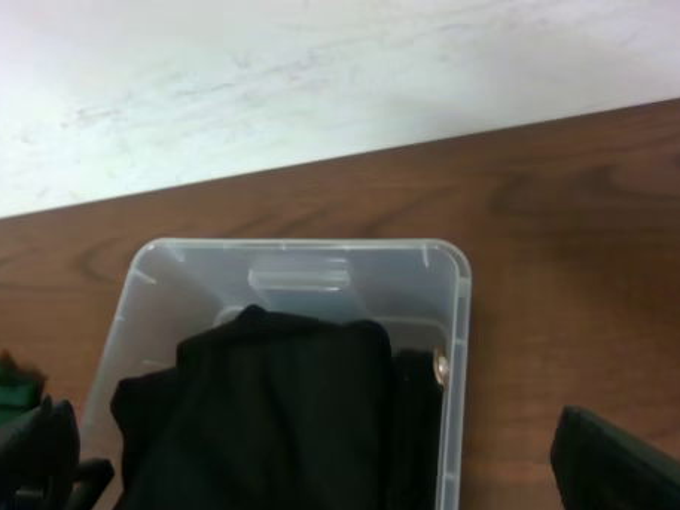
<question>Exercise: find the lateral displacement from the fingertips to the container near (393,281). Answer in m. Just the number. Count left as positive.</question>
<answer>-0.06</answer>
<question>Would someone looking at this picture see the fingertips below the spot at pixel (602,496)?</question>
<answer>no</answer>
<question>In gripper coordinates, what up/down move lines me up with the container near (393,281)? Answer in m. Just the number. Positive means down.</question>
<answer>0.11</answer>
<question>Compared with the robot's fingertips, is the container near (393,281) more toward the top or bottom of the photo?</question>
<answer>top</answer>
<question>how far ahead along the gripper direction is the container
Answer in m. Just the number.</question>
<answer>0.29</answer>
